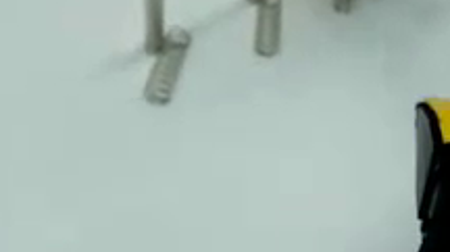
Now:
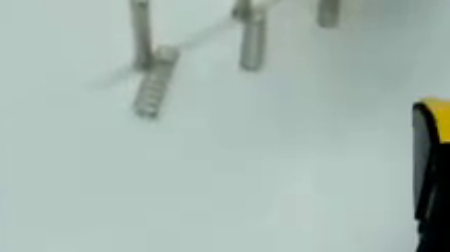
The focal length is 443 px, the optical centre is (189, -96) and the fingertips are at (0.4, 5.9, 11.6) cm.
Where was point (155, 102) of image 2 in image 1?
[167, 87]
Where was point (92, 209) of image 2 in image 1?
[99, 198]
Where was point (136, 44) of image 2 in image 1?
[148, 26]
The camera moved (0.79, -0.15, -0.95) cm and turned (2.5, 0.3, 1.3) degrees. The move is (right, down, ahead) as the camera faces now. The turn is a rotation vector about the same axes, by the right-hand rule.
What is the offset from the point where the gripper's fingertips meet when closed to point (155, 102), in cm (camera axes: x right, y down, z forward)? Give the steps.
Match in image 1: (167, 87)
Lens distortion: too large to triangulate
Depth ≈ 25.1 cm
Right of the camera ≈ -2.0 cm
Down from the camera ≈ 12.1 cm
Offset = (right, down, depth) - fingertips = (-2.0, 12.1, 25.1) - (0.4, 5.9, 11.6) = (-2.4, 6.2, 13.5) cm
Would the fingertips close on that exact spot? no
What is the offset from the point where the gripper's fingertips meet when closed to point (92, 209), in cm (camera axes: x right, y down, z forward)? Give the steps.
Match in image 1: (99, 198)
Lens distortion: too large to triangulate
Depth ≈ 18.6 cm
Right of the camera ≈ -5.0 cm
Down from the camera ≈ 15.8 cm
Offset = (right, down, depth) - fingertips = (-5.0, 15.8, 18.6) - (0.4, 5.9, 11.6) = (-5.4, 9.9, 7.0) cm
Would the fingertips close on that exact spot? no
